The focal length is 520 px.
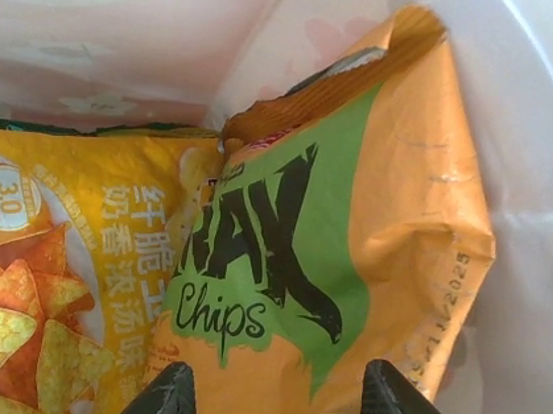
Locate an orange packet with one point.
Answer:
[383,226]

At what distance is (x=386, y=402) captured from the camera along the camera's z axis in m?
0.078

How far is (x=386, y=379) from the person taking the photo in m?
0.083

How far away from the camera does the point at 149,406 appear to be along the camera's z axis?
0.080 m

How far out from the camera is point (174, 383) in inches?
3.45
